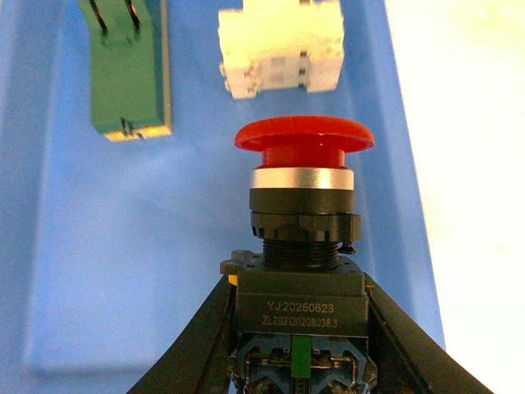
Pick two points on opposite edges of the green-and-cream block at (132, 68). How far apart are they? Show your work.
Physical span ≈ 5.0 cm
Edge pixels: (89, 71), (169, 67)
Span in the image = sqrt((169 - 89)^2 + (71 - 67)^2) = 80 px
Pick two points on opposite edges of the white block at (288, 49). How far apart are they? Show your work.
Physical span ≈ 7.4 cm
Edge pixels: (221, 49), (343, 49)
Span in the image = 343 - 221 = 122 px
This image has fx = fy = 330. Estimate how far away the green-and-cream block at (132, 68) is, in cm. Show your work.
Depth = focal length * physical span / span in the image = 330 * 5.0 / 80 = 20.6 cm
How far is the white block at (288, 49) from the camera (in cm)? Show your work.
Depth = focal length * physical span / span in the image = 330 * 7.4 / 122 = 20.0 cm
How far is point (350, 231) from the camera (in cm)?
8.3
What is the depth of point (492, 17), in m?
0.240
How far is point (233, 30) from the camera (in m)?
0.200
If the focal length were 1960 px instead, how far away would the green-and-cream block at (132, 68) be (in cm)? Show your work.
Depth = focal length * physical span / span in the image = 1960 * 5.0 / 80 = 122.5 cm
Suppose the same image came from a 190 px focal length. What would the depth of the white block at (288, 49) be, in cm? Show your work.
Depth = focal length * physical span / span in the image = 190 * 7.4 / 122 = 11.5 cm
